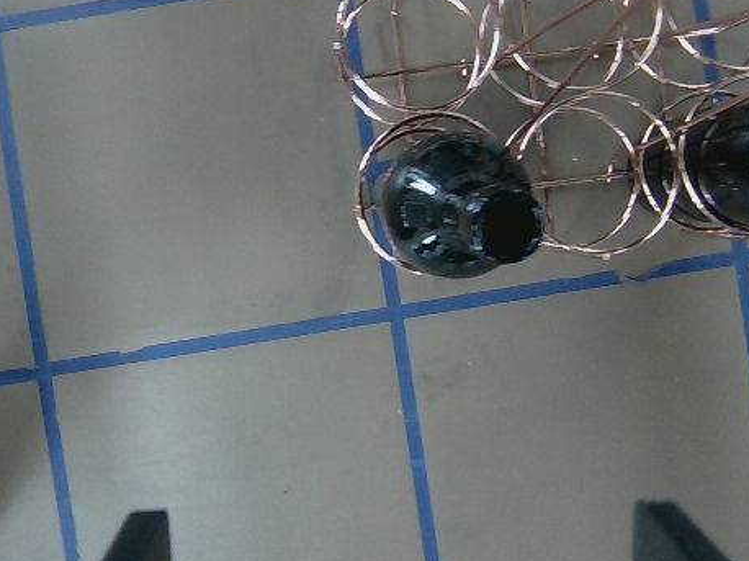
Question: Tell me the horizontal and vertical moves to align the end effector with the bottle @ (461, 213). [cm]
Answer: right by 3.3 cm, up by 5.4 cm

Question: Forward gap along the approach axis between gripper tips and the bottle @ (461, 213), in cm?
Answer: 13.0 cm

